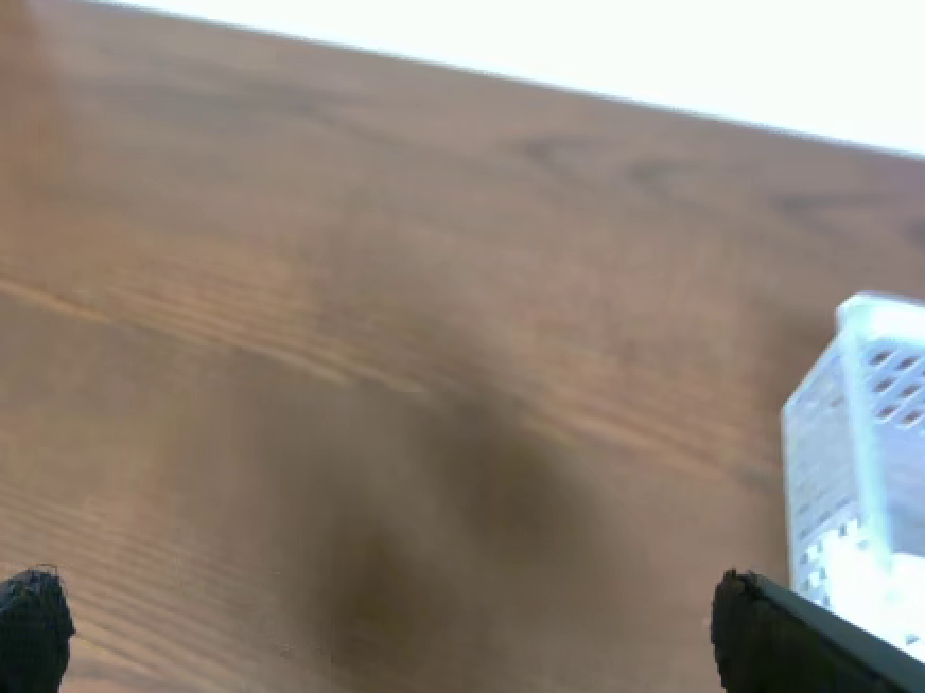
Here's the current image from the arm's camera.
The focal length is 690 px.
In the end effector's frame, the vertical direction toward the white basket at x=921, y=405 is down.
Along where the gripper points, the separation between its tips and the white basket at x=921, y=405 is 25.9 centimeters.
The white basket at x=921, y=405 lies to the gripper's right.
